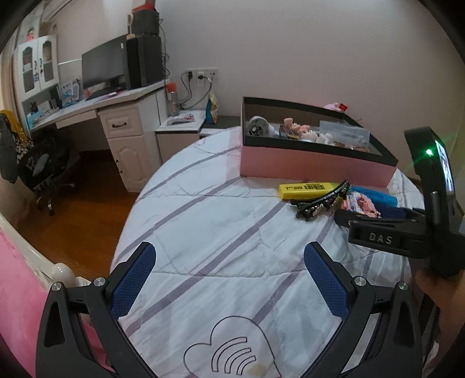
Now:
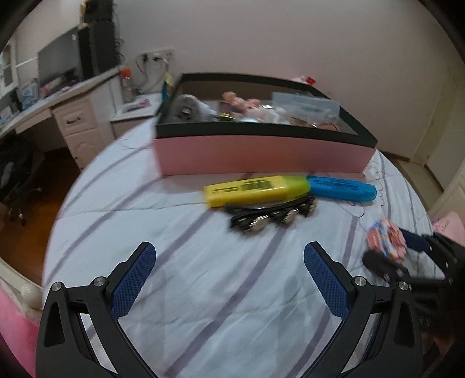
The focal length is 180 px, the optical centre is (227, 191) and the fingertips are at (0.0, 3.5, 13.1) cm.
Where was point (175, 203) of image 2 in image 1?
[257, 195]
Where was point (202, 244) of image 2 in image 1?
[279, 223]
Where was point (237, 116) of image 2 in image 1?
[296, 137]
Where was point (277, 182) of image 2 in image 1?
[327, 187]
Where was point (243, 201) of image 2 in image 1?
[305, 197]
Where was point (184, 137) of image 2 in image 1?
[267, 147]
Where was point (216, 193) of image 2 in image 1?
[287, 189]
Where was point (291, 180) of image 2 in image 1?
[336, 186]
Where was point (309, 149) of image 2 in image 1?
[348, 164]
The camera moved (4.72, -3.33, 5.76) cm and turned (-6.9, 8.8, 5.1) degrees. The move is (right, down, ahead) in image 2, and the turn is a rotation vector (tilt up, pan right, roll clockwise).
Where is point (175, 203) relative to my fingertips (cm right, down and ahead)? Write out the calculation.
Match in image 1: (257, 195)
Lens distortion: small
Corrected for the turn = (257, 195) rotated by (6.9, -8.8, -5.1) degrees = (228, 172)
Shift in x = 228 - 175 = 53 px
Pixels from centre = 228 - 227 = 1 px
Depth = (focal length * move right - pixels from centre * move ahead) / shift = (180 * 4.72 - 1 * 5.76) / 53 = (849.6 - 5.76) / 53 = 843.84 / 53 = 15.9 cm
Right of the camera = (x - centre x) * depth / focal length = (175 - 227) * 15.9 / 180 = -4.6 cm
Down from the camera = (y - centre y) * depth / focal length = (203 - 191) * 15.9 / 180 = 1.1 cm
Offset = (right, down, depth) - fingertips = (-4.6, 1.1, 15.9) - (0.0, 3.5, 13.1) = (-4.6, -2.4, 2.8) cm
Would closing now pinch that exact spot? no
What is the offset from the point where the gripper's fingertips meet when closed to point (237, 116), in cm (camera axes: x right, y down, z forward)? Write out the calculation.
Match in image 1: (296, 137)
Lens distortion: too large to triangulate
Estimated depth ~ 21.0 cm
Right of the camera ~ 1.1 cm
Down from the camera ~ -9.3 cm
Offset = (right, down, depth) - fingertips = (1.1, -9.3, 21.0) - (0.0, 3.5, 13.1) = (1.1, -12.8, 7.9) cm
Would closing now pinch that exact spot? no
